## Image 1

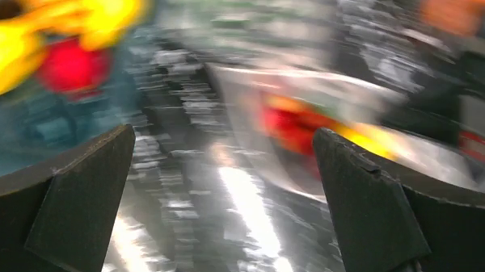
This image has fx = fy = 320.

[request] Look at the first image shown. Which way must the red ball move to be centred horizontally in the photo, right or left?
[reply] Right
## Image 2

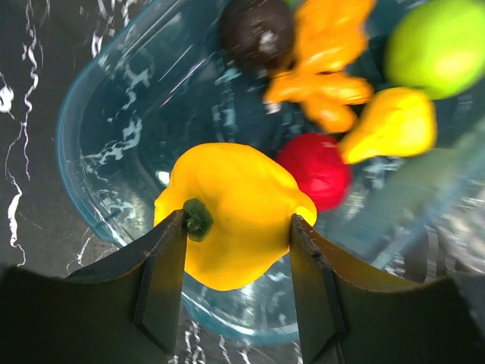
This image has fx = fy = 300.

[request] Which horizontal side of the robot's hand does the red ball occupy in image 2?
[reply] Right
